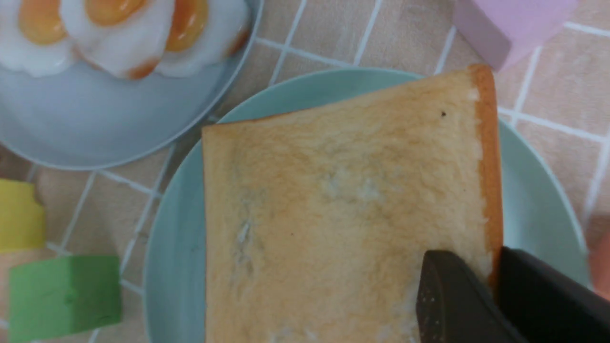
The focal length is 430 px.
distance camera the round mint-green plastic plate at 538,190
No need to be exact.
7 inches
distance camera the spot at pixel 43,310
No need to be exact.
8 inches
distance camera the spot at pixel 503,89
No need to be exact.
8 inches
